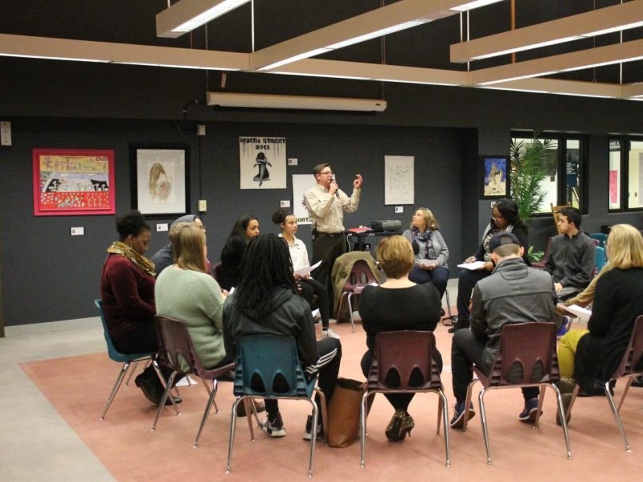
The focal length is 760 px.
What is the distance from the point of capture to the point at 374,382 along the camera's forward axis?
163 inches

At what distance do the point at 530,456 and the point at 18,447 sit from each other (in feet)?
9.83

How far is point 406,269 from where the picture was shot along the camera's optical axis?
428 cm

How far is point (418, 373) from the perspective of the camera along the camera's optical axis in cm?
411

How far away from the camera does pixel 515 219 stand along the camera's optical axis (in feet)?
23.0

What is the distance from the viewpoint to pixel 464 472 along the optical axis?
13.1 ft

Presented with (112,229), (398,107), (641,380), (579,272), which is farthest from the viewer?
(398,107)

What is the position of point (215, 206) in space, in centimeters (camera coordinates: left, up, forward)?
(120, 39, 864)

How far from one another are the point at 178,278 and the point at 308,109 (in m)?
4.61

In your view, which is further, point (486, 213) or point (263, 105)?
point (486, 213)

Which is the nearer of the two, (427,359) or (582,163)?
(427,359)

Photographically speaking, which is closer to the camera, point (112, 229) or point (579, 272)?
point (579, 272)

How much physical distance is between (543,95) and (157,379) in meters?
7.74

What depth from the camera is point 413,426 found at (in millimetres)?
4546

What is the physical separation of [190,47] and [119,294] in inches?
156

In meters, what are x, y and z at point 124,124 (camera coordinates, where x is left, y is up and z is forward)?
(2.09, 1.23, 8.06)

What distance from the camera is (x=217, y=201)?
28.3 feet

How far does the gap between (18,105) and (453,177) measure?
5.76 meters

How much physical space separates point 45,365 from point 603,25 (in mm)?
5170

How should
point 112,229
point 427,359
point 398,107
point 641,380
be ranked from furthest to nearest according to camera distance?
point 398,107 → point 112,229 → point 641,380 → point 427,359

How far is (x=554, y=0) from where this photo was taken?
33.8 feet

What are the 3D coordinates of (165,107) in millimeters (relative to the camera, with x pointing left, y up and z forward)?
(1646, 1417, 8037)

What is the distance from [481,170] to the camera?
404 inches
